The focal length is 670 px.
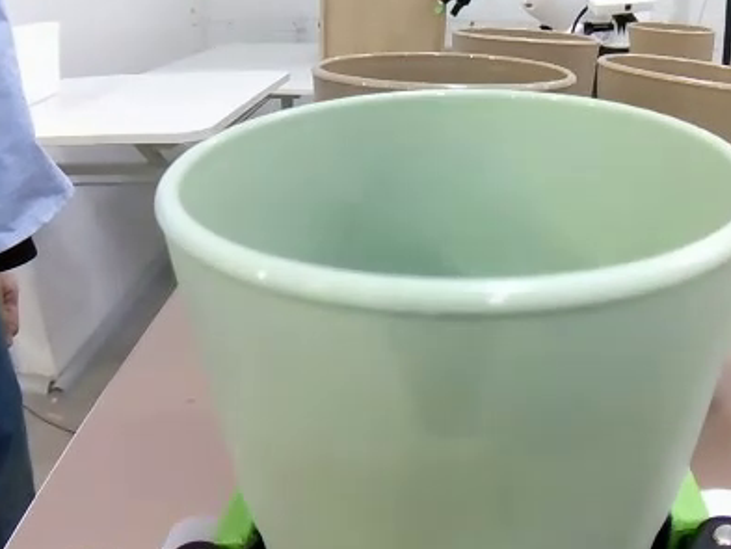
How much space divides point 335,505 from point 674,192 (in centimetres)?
6.9

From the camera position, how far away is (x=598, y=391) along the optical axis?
0.204ft

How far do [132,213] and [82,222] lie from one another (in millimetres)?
402

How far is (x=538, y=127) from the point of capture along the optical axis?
11.8cm

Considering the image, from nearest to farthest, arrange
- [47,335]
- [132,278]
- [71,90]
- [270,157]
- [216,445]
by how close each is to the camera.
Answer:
[270,157]
[216,445]
[71,90]
[47,335]
[132,278]

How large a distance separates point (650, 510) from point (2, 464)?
0.559 meters

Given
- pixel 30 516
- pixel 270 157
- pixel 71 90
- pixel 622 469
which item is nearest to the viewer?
pixel 622 469

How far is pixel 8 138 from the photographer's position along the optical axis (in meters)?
0.404

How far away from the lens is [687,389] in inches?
2.73

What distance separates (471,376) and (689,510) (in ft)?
0.221

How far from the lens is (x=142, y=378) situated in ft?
1.109

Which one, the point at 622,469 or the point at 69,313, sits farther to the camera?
the point at 69,313

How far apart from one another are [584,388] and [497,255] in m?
0.067

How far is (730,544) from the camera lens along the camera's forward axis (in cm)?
8.6

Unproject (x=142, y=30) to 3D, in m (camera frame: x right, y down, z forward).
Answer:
(-0.856, -0.914, 2.352)

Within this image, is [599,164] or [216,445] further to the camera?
[216,445]

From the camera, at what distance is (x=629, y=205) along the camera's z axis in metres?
0.108

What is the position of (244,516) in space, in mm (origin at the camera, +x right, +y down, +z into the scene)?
(-21, 42, 112)

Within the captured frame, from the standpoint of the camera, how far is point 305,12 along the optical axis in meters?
3.107

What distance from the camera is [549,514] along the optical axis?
0.071m

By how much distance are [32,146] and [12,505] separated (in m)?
0.324

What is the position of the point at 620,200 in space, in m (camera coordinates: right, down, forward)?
(0.044, -0.013, 0.110)

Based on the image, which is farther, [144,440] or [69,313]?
[69,313]
